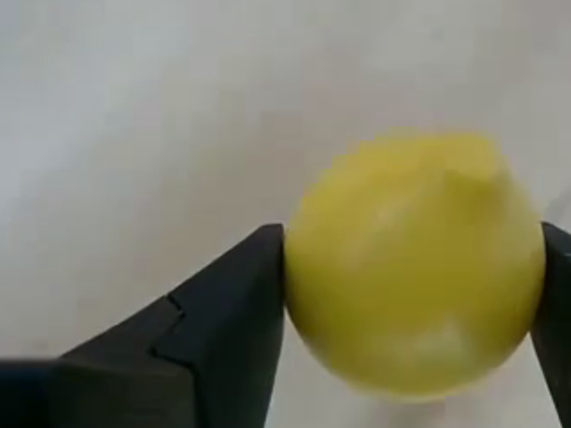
To grasp the yellow fruit, what opening width is needed in inches? 1.6 inches
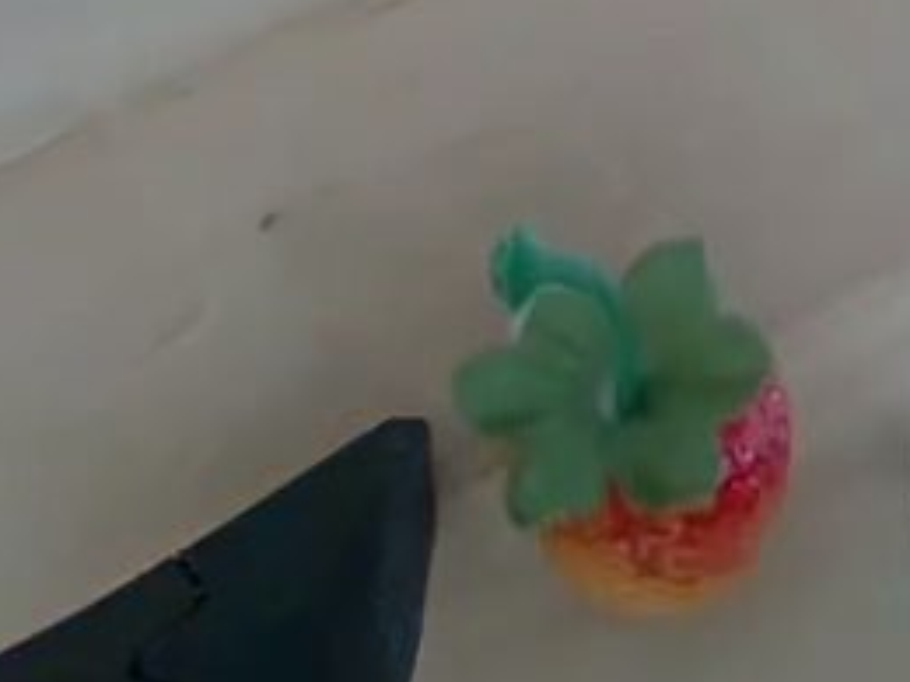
To grasp the small strawberry, what opening width is needed in inches? 0.9 inches
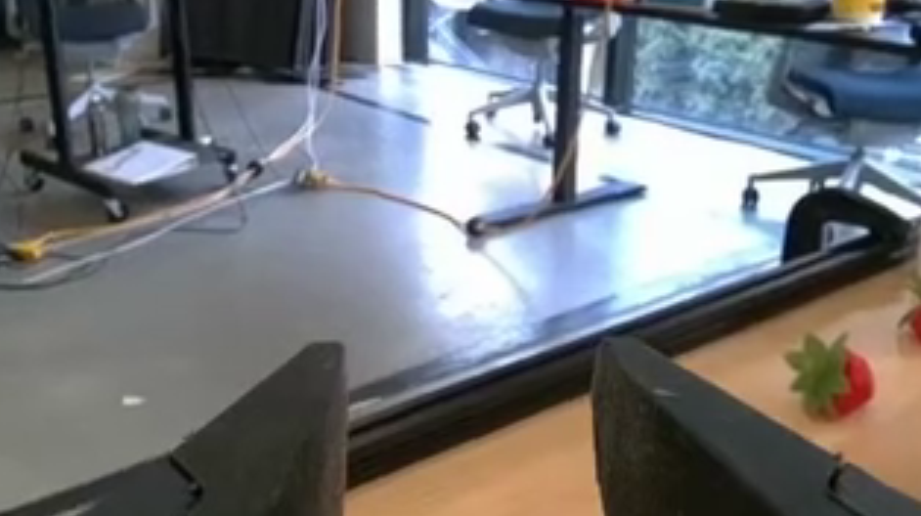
To grasp the strawberry at (834, 379), what opening width is needed in inches? 1.5 inches
